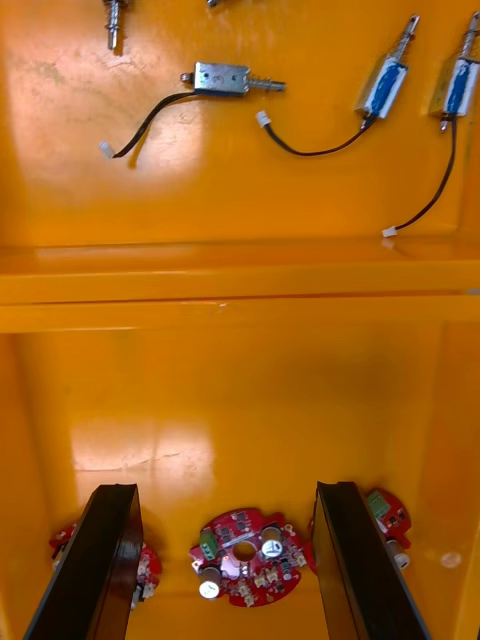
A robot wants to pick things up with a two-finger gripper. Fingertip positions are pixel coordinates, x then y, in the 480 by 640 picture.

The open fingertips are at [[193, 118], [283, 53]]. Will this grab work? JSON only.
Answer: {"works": false, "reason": "slips"}

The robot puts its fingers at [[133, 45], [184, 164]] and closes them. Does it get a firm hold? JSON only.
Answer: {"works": false, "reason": "misses"}

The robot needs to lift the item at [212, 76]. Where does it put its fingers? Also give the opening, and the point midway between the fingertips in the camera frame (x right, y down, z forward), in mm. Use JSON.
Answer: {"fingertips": [[230, 118], [234, 47]], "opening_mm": 37, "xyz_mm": [1, -130, 223]}

